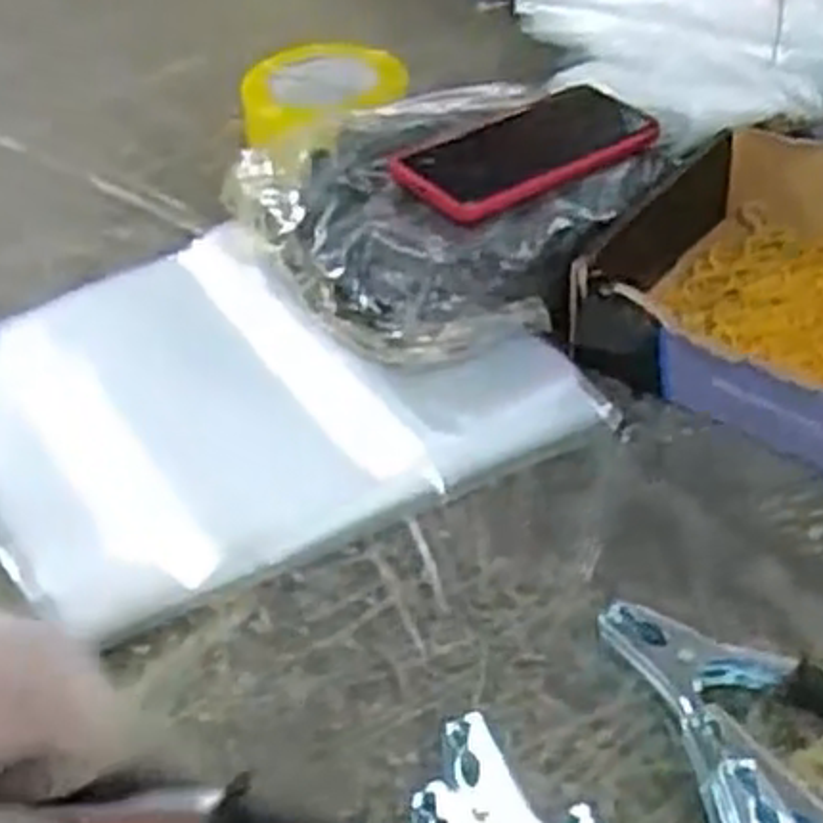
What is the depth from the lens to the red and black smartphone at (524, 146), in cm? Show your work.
Edges: (416, 199), (641, 110)
Actual span parallel to the image plane: about 15.1 cm
Span in pixels = sqrt((641 - 416)^2 + (199 - 110)^2) = 242 px
Focal length: about 1240 px
Distance = focal length * actual span / span in pixels = 1240 * 15.1 / 242 = 77.4 cm
